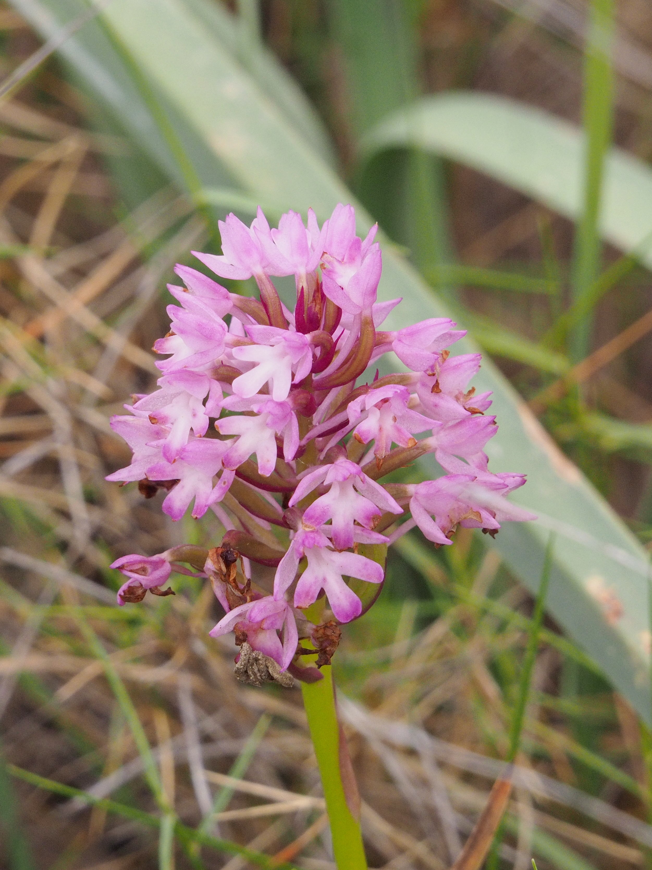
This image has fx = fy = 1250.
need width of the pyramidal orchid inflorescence Somewhere near 47 mm.
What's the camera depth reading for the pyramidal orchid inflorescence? Around 141 mm.
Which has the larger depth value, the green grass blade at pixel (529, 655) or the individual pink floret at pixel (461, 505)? That's the green grass blade.
